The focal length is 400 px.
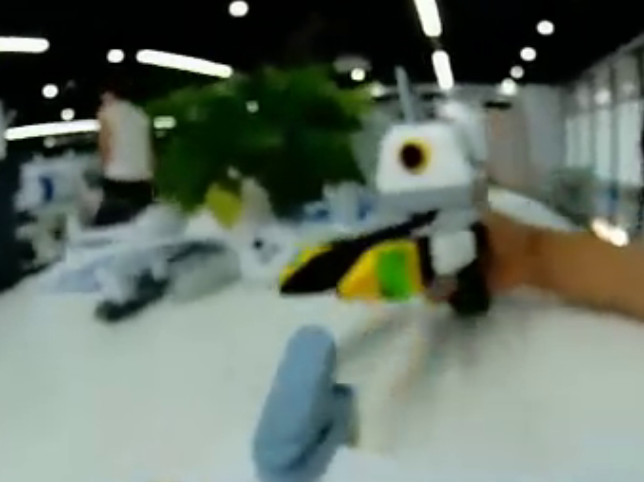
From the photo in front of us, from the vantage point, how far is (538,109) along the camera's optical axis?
5336mm

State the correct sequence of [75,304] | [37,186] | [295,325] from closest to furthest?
[295,325], [75,304], [37,186]

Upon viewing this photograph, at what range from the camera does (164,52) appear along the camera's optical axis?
466.8 cm

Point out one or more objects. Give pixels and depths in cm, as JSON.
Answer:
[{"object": "blue punch", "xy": [301, 422], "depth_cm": 14.0}]

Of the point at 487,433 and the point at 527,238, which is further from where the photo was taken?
the point at 527,238

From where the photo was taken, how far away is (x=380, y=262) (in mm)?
202

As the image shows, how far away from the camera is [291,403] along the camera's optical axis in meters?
0.145

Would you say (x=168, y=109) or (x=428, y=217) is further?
(x=168, y=109)

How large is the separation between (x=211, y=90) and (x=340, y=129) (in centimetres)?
17.9

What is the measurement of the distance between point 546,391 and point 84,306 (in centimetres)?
48.3

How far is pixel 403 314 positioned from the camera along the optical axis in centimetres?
32.9

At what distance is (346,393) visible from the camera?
182mm

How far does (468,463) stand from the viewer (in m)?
0.151

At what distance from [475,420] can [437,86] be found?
6.466 m

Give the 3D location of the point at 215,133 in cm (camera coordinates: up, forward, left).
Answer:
(13.1, 46.3, 12.8)

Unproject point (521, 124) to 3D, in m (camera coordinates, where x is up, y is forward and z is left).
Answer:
(1.907, 5.508, -2.982)

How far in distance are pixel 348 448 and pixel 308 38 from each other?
1.929 m

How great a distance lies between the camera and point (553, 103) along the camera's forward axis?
5201 mm
